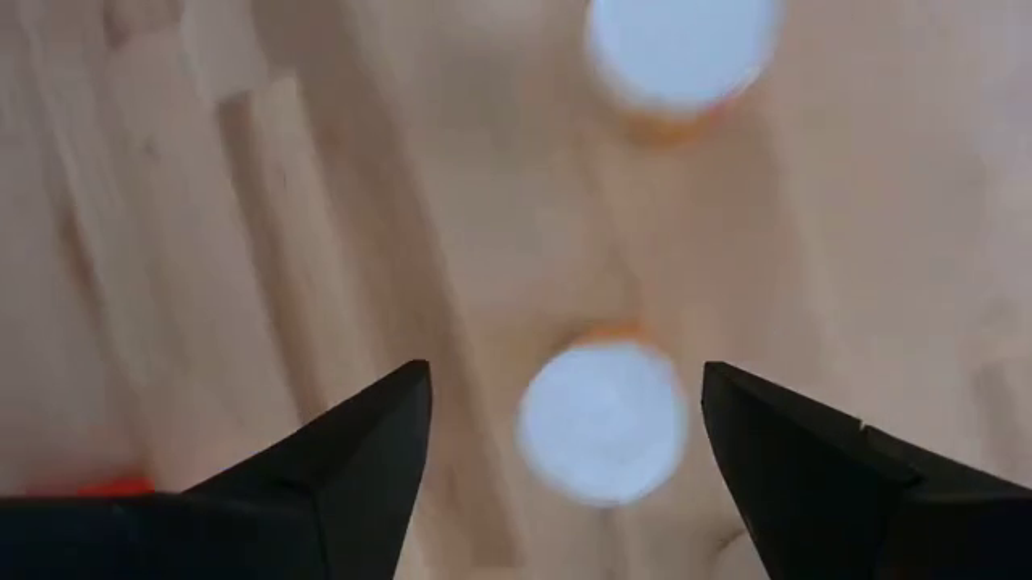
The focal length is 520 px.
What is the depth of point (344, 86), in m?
0.22
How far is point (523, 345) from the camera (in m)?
0.21
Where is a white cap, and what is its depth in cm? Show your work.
Pixel: (603, 411)
Opposite edges: (516, 435), (687, 415)
Size in the image = sqrt((687 - 516)^2 + (435 - 415)^2) = 172 px
Physical size: about 4.6 cm
Distance from the camera = focal length * physical size / size in the image = 520 * 4.6 / 172 = 13.9 cm
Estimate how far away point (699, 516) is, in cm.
20.1
